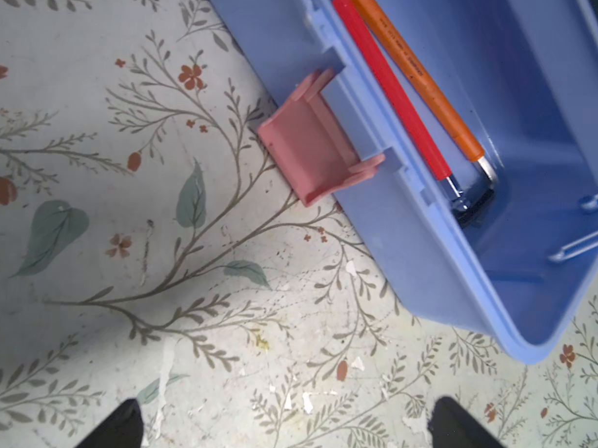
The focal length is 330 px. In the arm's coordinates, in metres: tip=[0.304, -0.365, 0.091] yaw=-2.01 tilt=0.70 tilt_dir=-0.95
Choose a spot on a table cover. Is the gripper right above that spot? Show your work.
Table cover: pixel (21, 190)
Spot straight below the gripper: (225, 357)
Error right in the image ≈ -0.088 m
Error up in the image ≈ 0.072 m
Image right, in the arm's axes = (cos(yaw), sin(yaw)) = (cos(-2.01), sin(-2.01)) = (-0.425, -0.905)
Image up, in the arm's axes = (-sin(yaw), cos(yaw)) = (0.905, -0.425)
Move = error right × image right + error up × image up = -0.088 × (-0.425, -0.905) + 0.072 × (0.905, -0.425) = (0.103, 0.049) m
Goal = tip + move = (0.304, -0.365) + (0.103, 0.049) = (0.407, -0.316) m
Length of the move = √(0.103² + 0.049²) = 0.114 m
Lined up (within 0.02 m)? 0.114 ≥ 0.02, so no
